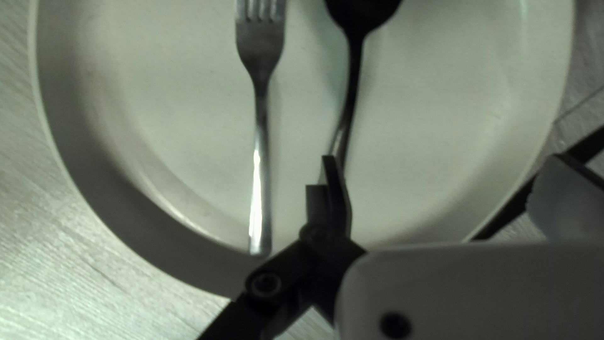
depth of the surface at (409, 166) = 205 millimetres
the surface at (494, 234) rearward offset from the surface at (131, 210) = 72 millimetres
the surface at (304, 302) camera depth = 107 millimetres
